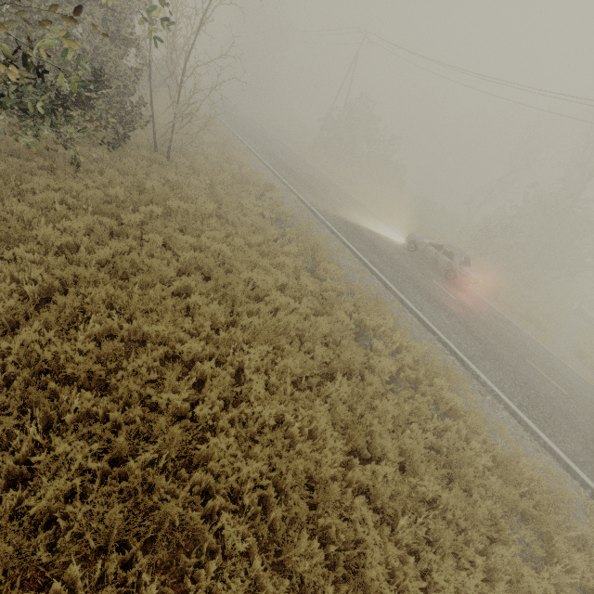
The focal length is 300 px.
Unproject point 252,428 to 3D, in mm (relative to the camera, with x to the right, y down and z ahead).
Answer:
(-717, 2137, 4832)

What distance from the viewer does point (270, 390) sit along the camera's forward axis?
18.6ft

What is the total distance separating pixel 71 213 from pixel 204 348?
495 centimetres

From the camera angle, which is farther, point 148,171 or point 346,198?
point 346,198

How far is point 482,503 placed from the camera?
5.31 meters

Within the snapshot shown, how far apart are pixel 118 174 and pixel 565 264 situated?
27535mm

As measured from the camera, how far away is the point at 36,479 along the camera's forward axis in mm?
3234

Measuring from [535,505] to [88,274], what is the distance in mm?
9735

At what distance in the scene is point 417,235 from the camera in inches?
654

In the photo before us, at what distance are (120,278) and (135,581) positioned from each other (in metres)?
5.35

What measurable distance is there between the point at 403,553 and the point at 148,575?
3323mm

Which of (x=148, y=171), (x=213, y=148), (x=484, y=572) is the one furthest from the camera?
(x=213, y=148)

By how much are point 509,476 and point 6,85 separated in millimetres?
12452

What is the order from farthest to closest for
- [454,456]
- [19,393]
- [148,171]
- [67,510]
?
[148,171]
[454,456]
[19,393]
[67,510]

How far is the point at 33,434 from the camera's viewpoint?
3.84 metres

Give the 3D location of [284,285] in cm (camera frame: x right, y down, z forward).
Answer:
(-38, -35, 905)

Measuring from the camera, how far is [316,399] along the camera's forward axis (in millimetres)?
6062

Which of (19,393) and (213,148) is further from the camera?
(213,148)

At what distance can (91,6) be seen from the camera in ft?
29.3

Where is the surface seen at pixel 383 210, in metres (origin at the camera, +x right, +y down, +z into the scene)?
(6.89, -6.89, 23.58)

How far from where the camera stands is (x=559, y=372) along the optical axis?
37.9ft

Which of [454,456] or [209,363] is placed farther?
[454,456]
